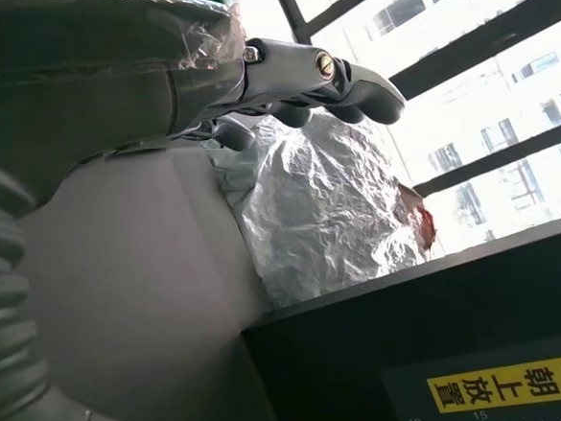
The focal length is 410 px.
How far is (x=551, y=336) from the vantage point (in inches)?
8.23

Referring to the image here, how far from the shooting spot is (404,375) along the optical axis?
25.6 centimetres

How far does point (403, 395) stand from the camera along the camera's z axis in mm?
259

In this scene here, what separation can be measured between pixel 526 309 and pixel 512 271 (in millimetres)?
21

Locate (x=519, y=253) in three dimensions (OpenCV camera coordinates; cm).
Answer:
(12.7, 2.3, 21.2)

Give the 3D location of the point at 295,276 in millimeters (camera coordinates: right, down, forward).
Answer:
(14, 60, 373)

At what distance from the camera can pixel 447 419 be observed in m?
0.246

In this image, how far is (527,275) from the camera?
0.692ft

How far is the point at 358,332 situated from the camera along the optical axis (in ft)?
0.881

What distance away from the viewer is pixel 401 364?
0.256 m

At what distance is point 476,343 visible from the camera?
0.230 m

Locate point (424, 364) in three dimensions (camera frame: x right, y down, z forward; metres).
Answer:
(0.088, 0.095, 0.248)

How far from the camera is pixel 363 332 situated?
26.7cm

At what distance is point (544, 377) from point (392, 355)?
8.4 cm

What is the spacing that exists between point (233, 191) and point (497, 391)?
0.254m

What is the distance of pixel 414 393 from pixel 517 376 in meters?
0.062
